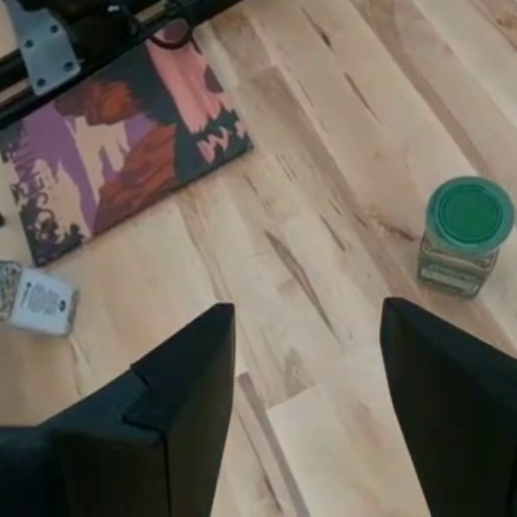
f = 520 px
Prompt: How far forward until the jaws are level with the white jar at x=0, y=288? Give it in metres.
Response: about 0.218 metres

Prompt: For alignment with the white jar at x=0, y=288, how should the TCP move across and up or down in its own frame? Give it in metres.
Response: 0.192 metres to the left / 0.099 metres down

